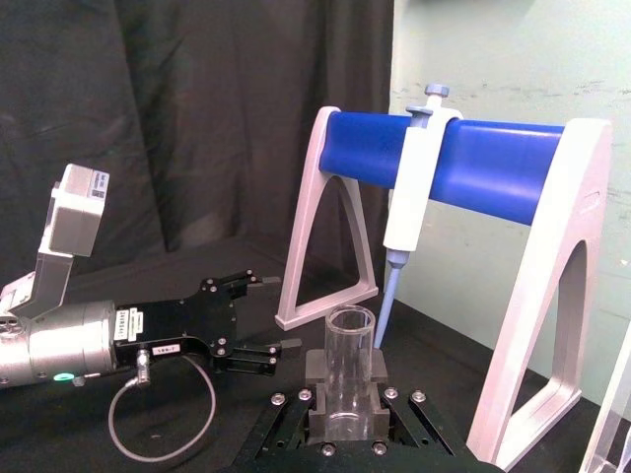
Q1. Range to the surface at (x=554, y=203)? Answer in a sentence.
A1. In this image, the depth of the surface at (x=554, y=203) is roughly 0.251 m.

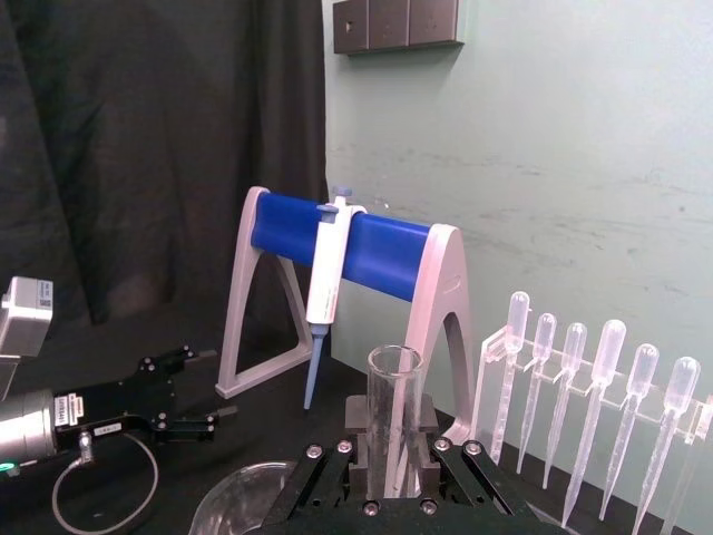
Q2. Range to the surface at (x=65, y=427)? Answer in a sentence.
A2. In this image, the depth of the surface at (x=65, y=427) is roughly 0.370 m.

